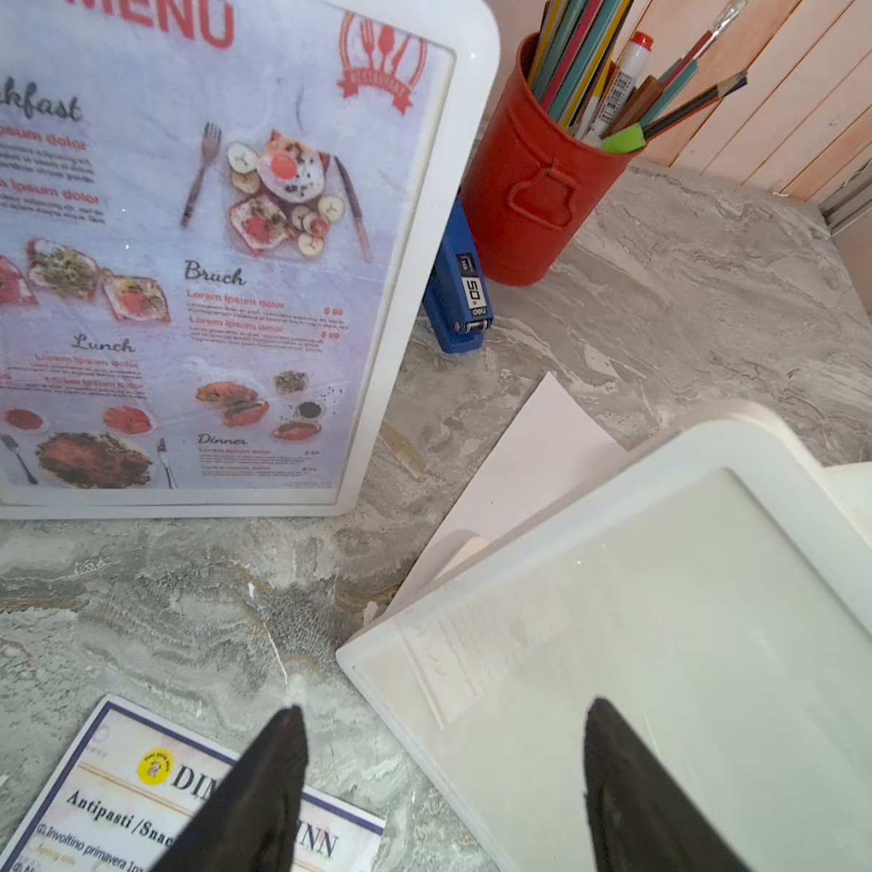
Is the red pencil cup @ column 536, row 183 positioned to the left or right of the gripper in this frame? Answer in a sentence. To center on the red pencil cup @ column 536, row 183, the arm must translate right.
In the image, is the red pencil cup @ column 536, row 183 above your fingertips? Yes.
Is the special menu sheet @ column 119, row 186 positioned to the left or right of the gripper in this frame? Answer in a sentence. To center on the special menu sheet @ column 119, row 186, the arm must translate left.
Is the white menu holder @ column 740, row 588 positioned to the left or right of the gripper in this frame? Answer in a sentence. To center on the white menu holder @ column 740, row 588, the arm must translate right.
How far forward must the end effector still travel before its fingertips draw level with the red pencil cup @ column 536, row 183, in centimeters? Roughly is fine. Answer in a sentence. The axial distance from the jaws to the red pencil cup @ column 536, row 183 is 27 cm.
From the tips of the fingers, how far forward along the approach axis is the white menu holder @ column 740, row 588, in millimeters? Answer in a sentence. The approach-axis offset between the TCP and the white menu holder @ column 740, row 588 is 24 mm.
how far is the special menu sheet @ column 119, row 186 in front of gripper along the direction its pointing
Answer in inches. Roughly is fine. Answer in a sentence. Along where the gripper points, the separation between its tips and the special menu sheet @ column 119, row 186 is 3 in.
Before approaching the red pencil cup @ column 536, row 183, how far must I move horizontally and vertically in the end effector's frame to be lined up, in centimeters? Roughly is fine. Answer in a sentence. The in-plane displacement from the gripper axis to the red pencil cup @ column 536, row 183 amounts to 6 cm right and 9 cm up.
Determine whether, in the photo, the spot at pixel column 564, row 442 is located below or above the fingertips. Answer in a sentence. In the photo, the spot at pixel column 564, row 442 is above the fingertips.
